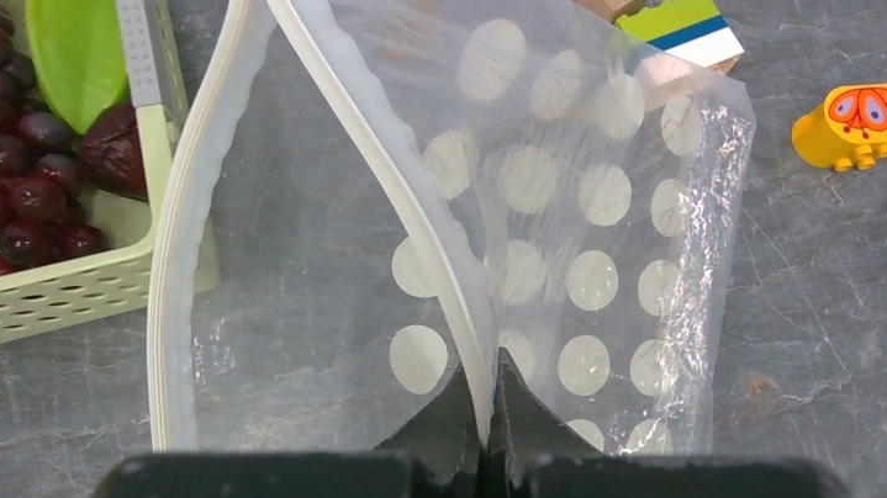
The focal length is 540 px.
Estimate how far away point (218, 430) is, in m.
0.269
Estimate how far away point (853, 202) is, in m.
0.336
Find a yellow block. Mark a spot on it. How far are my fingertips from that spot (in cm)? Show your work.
Where the fingertips would meet: at (487, 357), depth: about 15.0 cm
Yellow block: at (867, 117), depth: about 31.4 cm
Forward = object depth - fingertip depth = 31.4 - 15.0 = 16.4 cm
Right of the fingertips: about 22.4 cm
Down from the fingertips: about -12.4 cm
Total distance = sqrt(forward^2 + right^2 + down^2) = sqrt(16.4^2 + 22.4^2 + (-12.4)^2) = 30.4 cm
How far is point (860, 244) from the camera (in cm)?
32.9
